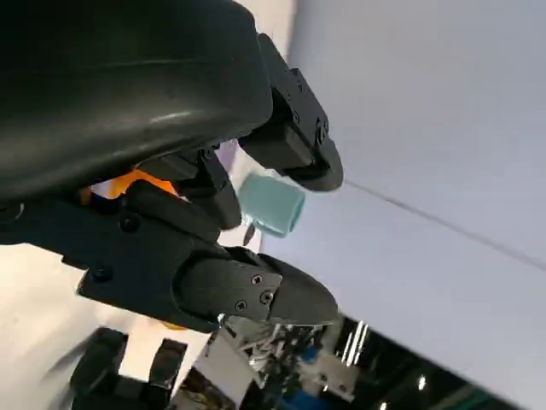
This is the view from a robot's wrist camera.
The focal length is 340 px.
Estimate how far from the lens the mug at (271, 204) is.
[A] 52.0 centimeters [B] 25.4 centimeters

A

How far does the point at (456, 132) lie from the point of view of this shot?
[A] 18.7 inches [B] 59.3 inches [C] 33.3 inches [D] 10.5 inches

A

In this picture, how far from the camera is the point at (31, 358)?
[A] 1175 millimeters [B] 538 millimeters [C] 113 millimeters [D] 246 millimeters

D

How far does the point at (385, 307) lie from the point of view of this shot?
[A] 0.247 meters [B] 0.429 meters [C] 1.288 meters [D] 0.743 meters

D

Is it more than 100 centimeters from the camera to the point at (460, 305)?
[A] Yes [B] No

B

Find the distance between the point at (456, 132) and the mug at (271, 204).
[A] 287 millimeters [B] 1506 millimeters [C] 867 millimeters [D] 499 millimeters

A

